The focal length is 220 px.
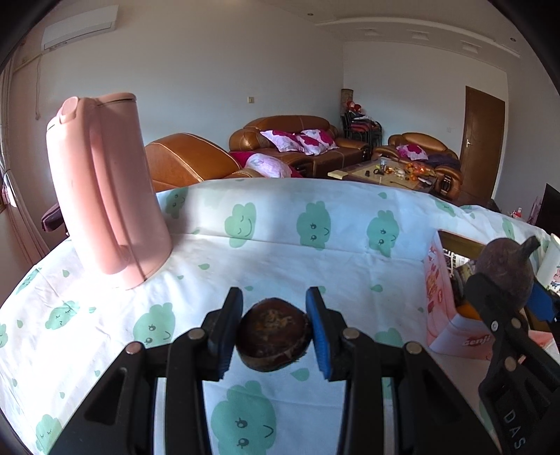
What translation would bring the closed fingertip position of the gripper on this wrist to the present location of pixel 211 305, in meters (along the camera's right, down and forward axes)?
(-0.059, 0.028, 0.062)

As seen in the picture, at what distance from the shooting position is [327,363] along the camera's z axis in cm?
6.3

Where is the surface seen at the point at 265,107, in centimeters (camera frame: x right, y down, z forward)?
(-11.9, -182.6, 256.2)

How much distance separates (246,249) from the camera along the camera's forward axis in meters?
0.264

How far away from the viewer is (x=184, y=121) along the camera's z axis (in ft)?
6.214

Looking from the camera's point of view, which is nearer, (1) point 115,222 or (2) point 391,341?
(2) point 391,341

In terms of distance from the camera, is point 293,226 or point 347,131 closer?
point 293,226

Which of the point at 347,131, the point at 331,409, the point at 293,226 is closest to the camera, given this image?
the point at 331,409

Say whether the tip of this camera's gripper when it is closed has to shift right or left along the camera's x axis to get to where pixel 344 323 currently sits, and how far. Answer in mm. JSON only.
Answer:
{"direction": "right", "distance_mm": 30}

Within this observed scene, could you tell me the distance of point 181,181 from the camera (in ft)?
3.453

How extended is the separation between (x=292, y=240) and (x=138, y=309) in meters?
0.201

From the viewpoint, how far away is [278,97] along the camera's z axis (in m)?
2.627

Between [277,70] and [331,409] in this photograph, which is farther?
[277,70]

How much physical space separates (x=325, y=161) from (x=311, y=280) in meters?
2.302

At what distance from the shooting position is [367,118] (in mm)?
3274

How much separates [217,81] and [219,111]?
391mm

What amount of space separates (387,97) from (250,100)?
2822 millimetres

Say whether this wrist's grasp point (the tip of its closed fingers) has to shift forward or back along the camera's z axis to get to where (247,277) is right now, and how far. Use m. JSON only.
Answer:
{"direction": "forward", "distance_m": 0.094}

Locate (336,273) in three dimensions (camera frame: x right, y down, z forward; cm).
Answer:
(7.0, 3.7, 22.7)

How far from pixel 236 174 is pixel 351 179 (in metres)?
0.905

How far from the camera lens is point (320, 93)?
3.173 m

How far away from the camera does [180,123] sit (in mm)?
1868

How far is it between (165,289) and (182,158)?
38.81 inches

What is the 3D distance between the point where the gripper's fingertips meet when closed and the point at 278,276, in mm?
95

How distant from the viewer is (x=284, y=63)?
94.41 inches

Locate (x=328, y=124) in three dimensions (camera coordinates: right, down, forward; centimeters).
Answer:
(93.4, -197.1, 321.8)

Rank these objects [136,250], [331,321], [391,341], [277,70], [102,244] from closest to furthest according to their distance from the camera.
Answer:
1. [331,321]
2. [102,244]
3. [391,341]
4. [136,250]
5. [277,70]
